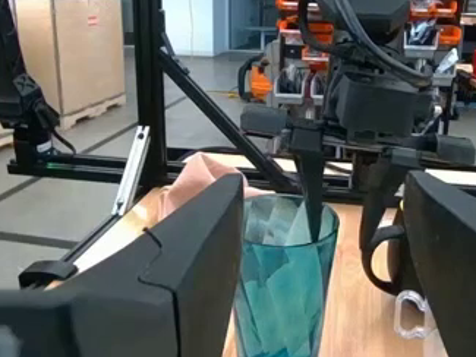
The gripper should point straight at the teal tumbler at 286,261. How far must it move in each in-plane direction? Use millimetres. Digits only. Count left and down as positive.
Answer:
+5, +156
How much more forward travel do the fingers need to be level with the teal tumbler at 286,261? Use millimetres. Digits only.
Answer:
174
